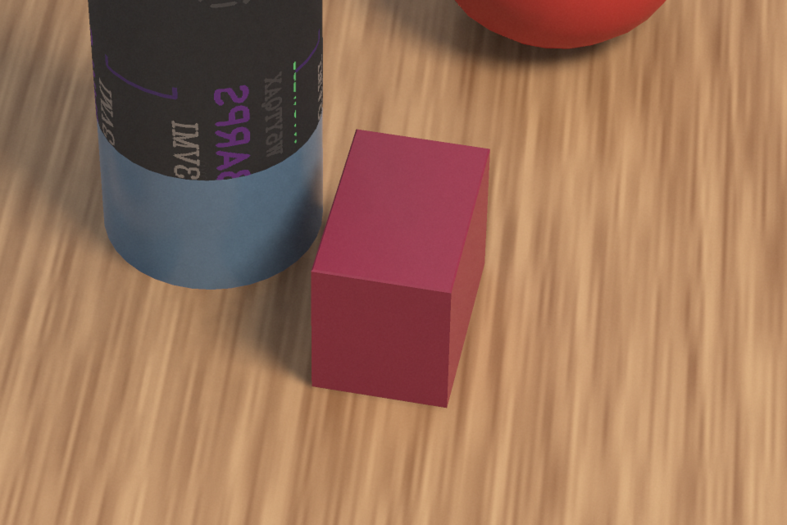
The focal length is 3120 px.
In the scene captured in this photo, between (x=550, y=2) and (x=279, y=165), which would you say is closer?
(x=279, y=165)

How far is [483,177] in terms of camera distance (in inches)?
31.71

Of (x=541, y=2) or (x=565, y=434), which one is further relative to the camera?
(x=541, y=2)

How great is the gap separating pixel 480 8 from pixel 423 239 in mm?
113

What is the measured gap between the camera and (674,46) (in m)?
0.906

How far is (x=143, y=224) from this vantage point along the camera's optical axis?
2.703ft

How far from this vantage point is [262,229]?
2.700ft

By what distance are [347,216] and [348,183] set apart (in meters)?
0.012

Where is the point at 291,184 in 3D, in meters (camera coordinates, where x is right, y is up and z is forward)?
(-0.027, 0.020, 0.820)

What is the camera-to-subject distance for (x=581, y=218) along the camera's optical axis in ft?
2.804

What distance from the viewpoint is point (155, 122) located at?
0.794 meters

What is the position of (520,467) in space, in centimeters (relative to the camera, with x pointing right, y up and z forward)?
(3.2, -5.2, 79.0)

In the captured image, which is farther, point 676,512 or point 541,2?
point 541,2

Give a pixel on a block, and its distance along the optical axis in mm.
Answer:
(399,267), 779 mm

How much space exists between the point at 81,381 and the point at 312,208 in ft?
0.261

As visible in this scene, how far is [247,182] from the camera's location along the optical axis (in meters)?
0.809

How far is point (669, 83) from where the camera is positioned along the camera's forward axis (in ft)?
2.936

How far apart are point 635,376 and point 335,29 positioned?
0.520 ft
